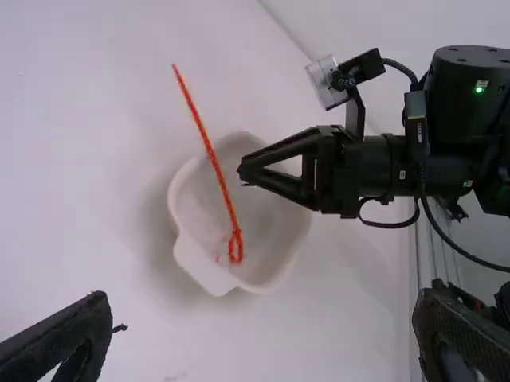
Input: gripper has to go right for the shallow white dish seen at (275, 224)?
Output: yes
Input: How far does the arm still need to advance before the fingertips are even with the shallow white dish?
Output: Roughly 259 mm.
